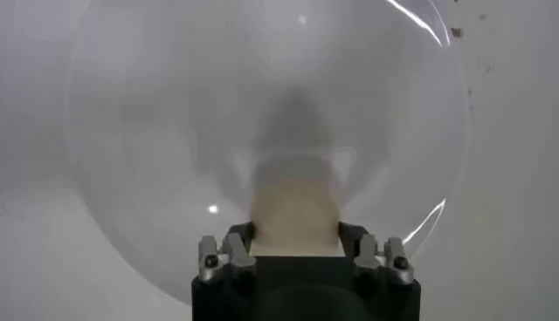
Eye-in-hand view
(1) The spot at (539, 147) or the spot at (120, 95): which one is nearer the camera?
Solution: The spot at (120, 95), it seems.
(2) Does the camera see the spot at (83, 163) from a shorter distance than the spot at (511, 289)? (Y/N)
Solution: Y
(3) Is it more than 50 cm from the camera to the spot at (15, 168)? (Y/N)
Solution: N
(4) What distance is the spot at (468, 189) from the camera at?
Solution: Estimated at 26.4 cm.
